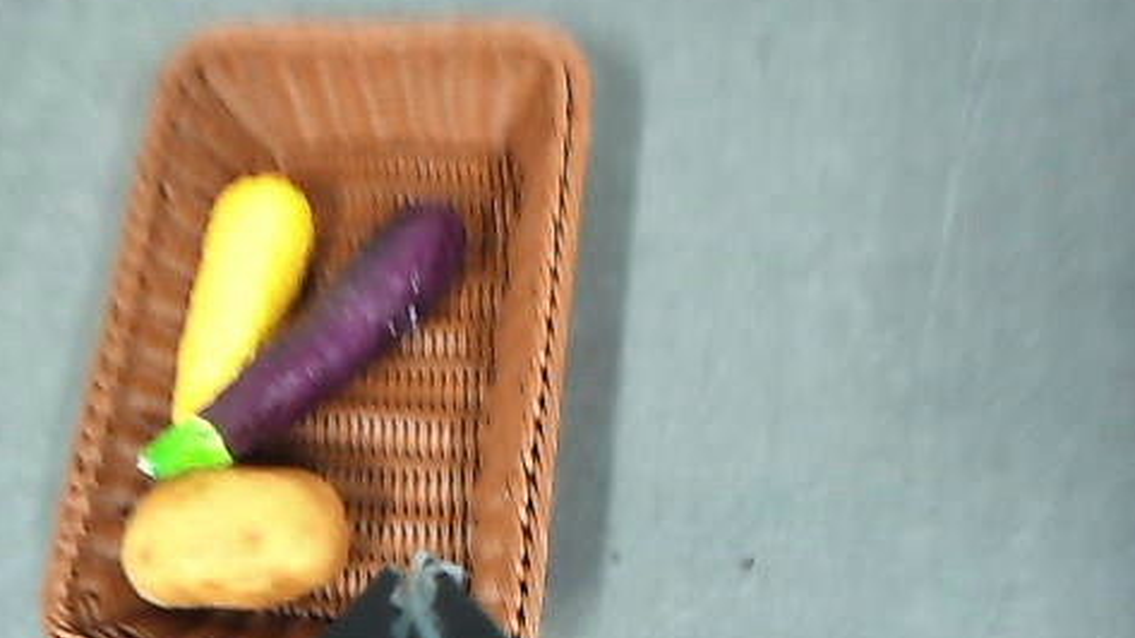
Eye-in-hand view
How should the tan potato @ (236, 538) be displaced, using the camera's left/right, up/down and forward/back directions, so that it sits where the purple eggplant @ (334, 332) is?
right by 3.5 cm / up by 7.9 cm / forward by 2.0 cm
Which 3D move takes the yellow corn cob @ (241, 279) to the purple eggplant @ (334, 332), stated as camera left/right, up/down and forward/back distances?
right by 4.1 cm / down by 2.3 cm / back by 2.4 cm
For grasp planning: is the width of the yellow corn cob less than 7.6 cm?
yep
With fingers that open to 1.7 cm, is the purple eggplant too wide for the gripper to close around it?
yep
